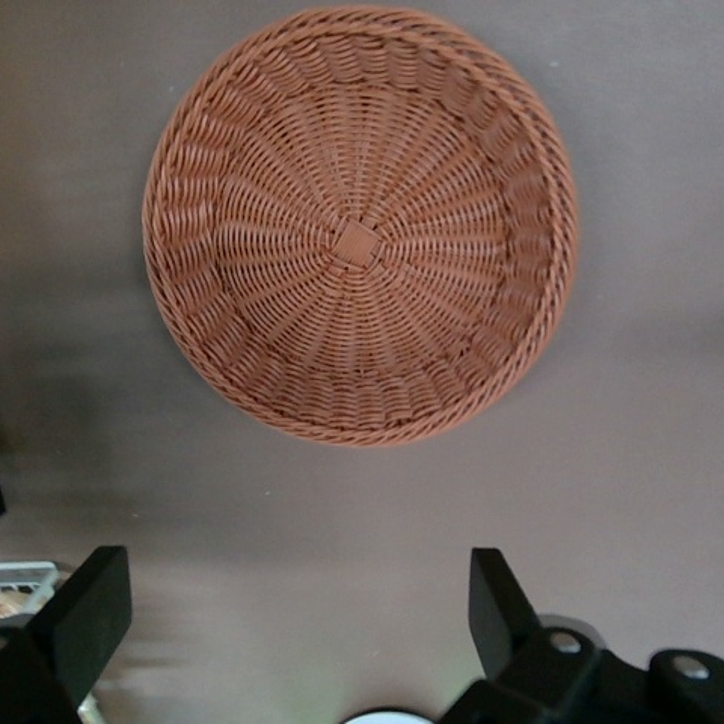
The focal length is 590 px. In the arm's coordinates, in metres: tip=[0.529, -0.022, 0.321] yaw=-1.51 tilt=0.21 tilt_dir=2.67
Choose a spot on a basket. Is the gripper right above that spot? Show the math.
Basket: at (359, 207)
Spot straight below the gripper: (372, 302)
Offset right in the picture ~ -0.010 m
Offset up in the picture ~ 0.072 m
Picture right, in the arm's axes = (cos(yaw), sin(yaw)) = (cos(-1.51), sin(-1.51)) = (0.061, -0.998)
Picture up, in the arm's axes = (-sin(yaw), cos(yaw)) = (0.998, 0.061)
Move = offset right * picture right + offset up * picture up = -0.010 * (0.061, -0.998) + 0.072 * (0.998, 0.061) = (0.071, 0.014) m
Goal = tip + move = (0.529, -0.022) + (0.071, 0.014) = (0.600, -0.008) m
Distance to move = sqrt(0.071**2 + 0.014**2) = 0.072 m
Lined up (within 0.02 m)? 0.072 >= 0.02, so no
